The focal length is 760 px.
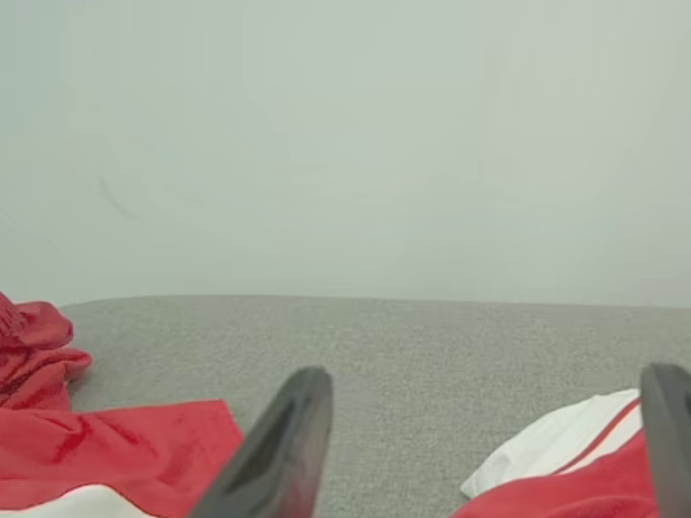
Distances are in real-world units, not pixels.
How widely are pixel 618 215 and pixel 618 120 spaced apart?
7.7 cm

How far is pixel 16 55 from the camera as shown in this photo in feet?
2.18

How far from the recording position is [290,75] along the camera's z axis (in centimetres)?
62.8

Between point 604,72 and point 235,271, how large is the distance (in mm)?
348

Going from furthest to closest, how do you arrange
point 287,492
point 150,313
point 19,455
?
point 150,313 → point 19,455 → point 287,492

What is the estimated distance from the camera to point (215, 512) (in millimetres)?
80

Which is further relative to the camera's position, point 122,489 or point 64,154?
point 64,154

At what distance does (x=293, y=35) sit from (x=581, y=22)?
22.0 centimetres

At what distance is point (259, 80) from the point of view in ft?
2.08

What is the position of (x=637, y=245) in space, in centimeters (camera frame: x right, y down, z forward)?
(24.7, -1.4, 61.5)

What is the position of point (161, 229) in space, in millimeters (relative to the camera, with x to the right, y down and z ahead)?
(-152, -23, 684)

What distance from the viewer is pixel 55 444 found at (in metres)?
0.33

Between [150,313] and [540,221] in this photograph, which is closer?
[150,313]

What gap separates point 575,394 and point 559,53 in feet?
1.07

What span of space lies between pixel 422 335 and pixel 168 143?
0.32m

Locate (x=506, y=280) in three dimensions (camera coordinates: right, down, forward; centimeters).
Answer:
(14.0, 1.8, 64.3)

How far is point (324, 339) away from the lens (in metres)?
0.44

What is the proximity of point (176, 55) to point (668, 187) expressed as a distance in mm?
405

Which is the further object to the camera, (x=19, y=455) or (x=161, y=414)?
(x=161, y=414)

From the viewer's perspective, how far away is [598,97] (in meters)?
0.59

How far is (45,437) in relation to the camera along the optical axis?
331 millimetres

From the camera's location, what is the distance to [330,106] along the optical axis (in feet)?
2.06

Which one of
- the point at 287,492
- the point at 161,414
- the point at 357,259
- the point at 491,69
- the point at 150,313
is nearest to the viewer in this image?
the point at 287,492
